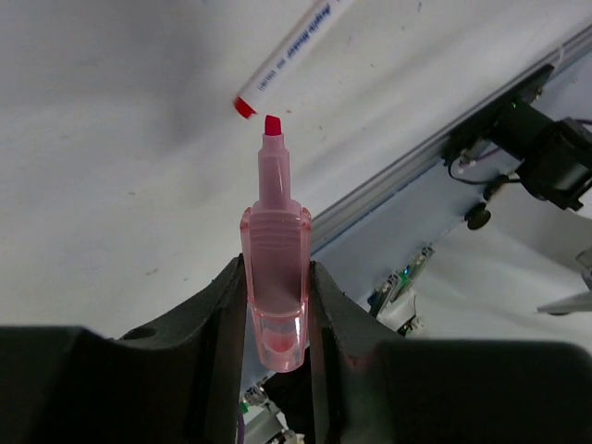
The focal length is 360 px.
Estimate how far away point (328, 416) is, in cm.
6.8
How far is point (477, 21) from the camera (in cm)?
30.3
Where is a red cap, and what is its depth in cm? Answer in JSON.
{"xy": [241, 105], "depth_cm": 20.0}
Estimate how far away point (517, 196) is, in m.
1.037
